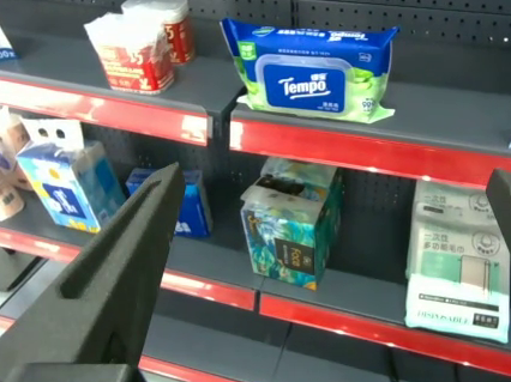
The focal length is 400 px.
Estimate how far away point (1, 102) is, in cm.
55.8
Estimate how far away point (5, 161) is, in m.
0.812
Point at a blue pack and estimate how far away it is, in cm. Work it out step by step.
Location: (313, 72)
Endpoints: (236, 68), (387, 75)
Size in pixels = √((387 − 236)² + (75 − 68)²) = 151 px
True size ≈ 17.6 cm
Distance = focal length × true size ÷ size in pixels = 400 × 17.6 ÷ 151 = 46.6 cm
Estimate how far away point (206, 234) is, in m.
0.831
